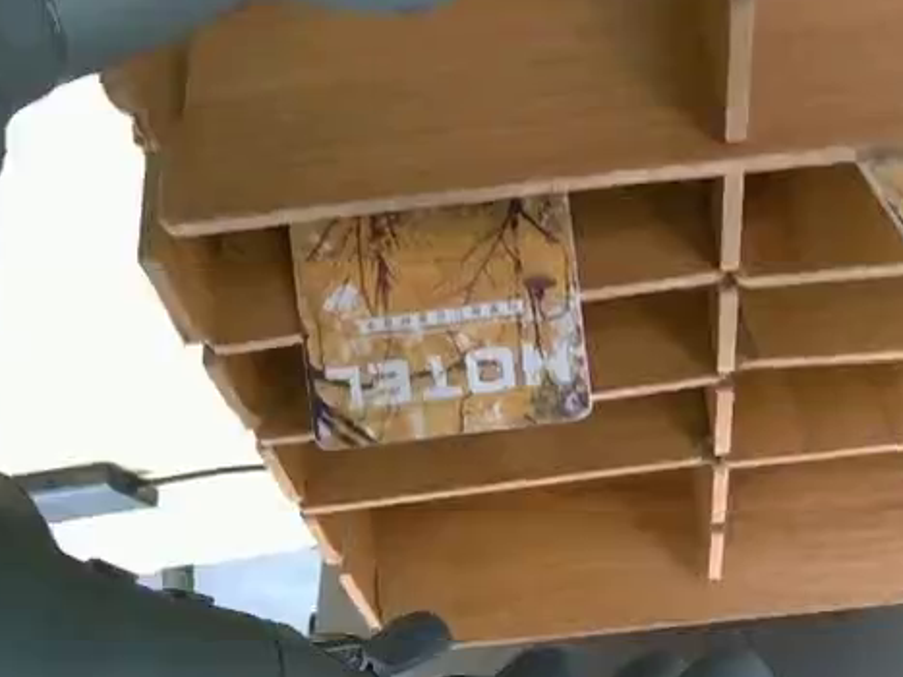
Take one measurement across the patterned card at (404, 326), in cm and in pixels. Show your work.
True span ~ 5.2 cm
Endpoints: (306, 338), (579, 305)
Span in pixels = sqrt((579 - 306)**2 + (338 - 305)**2) = 275 px
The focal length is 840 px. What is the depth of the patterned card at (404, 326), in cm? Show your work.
Depth = focal length * true span / span in pixels = 840 * 5.2 / 275 = 15.9 cm
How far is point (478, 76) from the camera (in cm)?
15.2
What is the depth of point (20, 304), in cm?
30.6
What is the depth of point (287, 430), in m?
0.178
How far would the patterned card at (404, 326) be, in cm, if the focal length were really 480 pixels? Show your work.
Depth = focal length * true span / span in pixels = 480 * 5.2 / 275 = 9.1 cm
